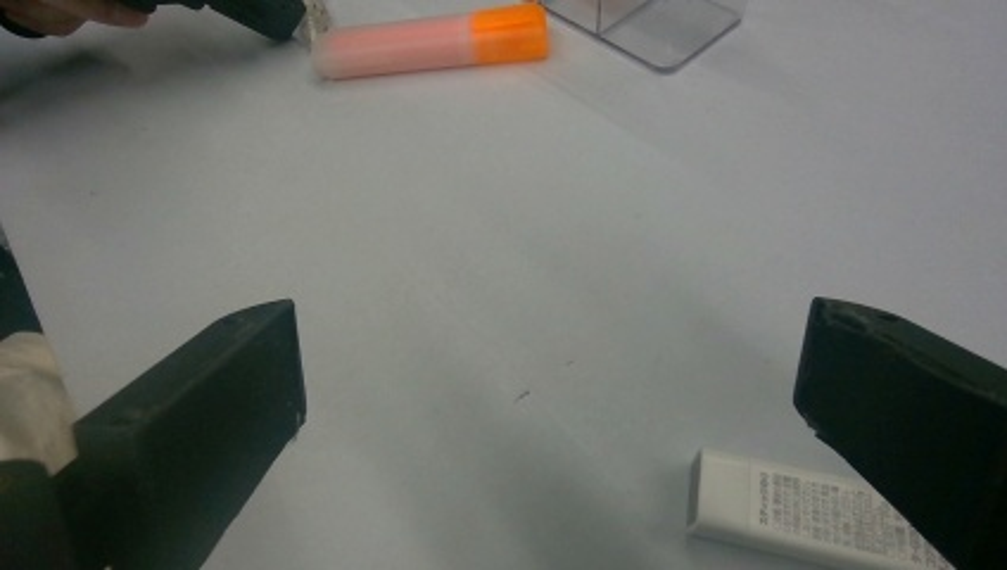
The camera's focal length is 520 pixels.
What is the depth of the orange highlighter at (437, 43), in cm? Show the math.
Physical size ≈ 11.4 cm
Edges: (314, 59), (548, 29)
Apparent size = √((548 - 314)² + (59 - 29)²) = 236 px
Distance = focal length · physical size / apparent size = 520 · 11.4 / 236 = 25.1 cm
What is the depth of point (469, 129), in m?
0.23
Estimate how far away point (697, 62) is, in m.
0.23
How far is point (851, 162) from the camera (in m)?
0.20
